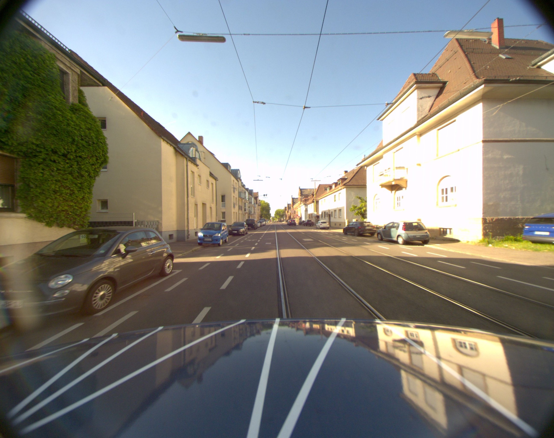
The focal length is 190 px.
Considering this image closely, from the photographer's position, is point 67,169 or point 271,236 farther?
point 271,236

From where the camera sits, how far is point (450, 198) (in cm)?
1286

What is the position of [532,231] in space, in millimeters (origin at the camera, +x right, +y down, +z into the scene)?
(11975, 505, 9173)

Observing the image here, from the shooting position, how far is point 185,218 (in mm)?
14906

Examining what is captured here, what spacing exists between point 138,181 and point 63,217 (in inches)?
283

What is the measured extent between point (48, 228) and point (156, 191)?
23.5 ft

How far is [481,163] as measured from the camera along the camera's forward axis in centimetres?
1075

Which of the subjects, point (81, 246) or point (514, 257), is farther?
point (514, 257)

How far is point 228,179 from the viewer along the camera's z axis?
31.4 meters

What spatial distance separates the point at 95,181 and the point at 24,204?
210 centimetres

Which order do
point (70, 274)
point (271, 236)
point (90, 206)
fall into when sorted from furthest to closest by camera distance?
point (271, 236)
point (90, 206)
point (70, 274)

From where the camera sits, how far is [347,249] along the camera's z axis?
424 inches

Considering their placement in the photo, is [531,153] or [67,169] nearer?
[67,169]

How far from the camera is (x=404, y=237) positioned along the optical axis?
38.3 feet

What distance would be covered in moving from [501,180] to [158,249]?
16.8m

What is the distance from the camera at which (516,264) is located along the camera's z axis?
7.52 m

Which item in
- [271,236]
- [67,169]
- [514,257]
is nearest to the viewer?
[67,169]

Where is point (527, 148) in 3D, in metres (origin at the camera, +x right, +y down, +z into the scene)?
(13.72, -4.01, 10.70)

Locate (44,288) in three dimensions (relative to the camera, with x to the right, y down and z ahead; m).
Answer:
(-3.50, 1.00, 2.91)

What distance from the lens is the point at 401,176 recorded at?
53.2 ft

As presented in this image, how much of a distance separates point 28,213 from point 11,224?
0.43 meters

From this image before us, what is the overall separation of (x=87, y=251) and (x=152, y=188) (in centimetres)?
927

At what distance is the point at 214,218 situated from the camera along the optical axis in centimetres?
2185
